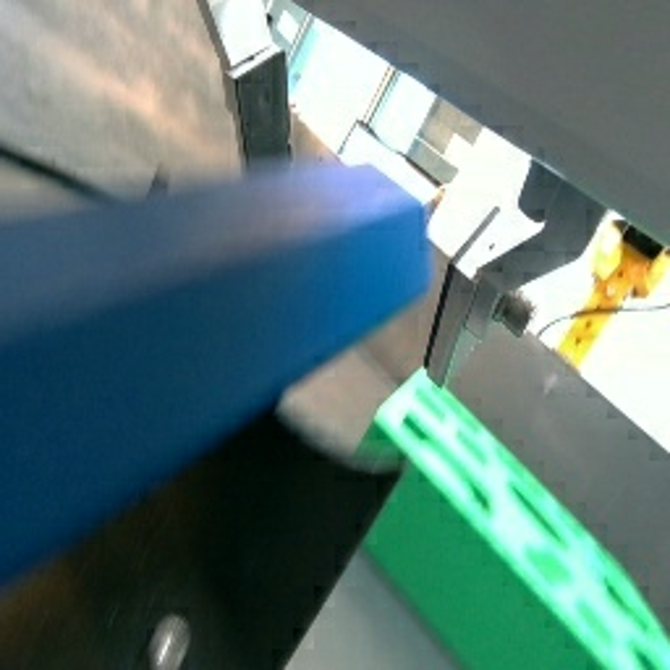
What's the camera's distance to pixel [380, 121] in inches? Answer in a sentence.
=> It's 128.3 inches away.
If I'm looking through this camera, how far away is pixel [543, 417] in inches? Tell me briefly.
=> Estimated at 18.9 inches.
Pixel [558, 532] or pixel [218, 598], farther from camera? Answer in a sentence.
=> Pixel [558, 532] is farther.
Compute the depth of pixel [142, 639] in camera coordinates. I need it in inches. Answer in a sentence.
=> The camera is 4.2 inches from pixel [142, 639].
Which is the more distant of pixel [315, 257] and pixel [383, 260]? Answer in a sentence.
=> Pixel [383, 260] lies farther out.
Estimate how far pixel [142, 639] lies from pixel [383, 260] in the physical scene. I need it in inches. Tell me briefly.
=> Around 4.0 inches, point to point.
How far is pixel [543, 417] away from pixel [380, 121] in inches? Tell me briefly.
=> Roughly 121.9 inches in a straight line.
